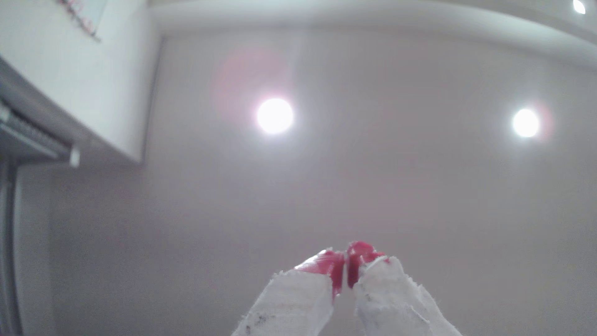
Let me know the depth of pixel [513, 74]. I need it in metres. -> 0.99 m
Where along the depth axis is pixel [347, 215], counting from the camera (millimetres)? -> 908 mm
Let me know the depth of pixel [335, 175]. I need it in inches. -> 37 in
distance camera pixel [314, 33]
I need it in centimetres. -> 100 cm
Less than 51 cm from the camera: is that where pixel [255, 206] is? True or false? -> false
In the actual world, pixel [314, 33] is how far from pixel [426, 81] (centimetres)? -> 33 cm
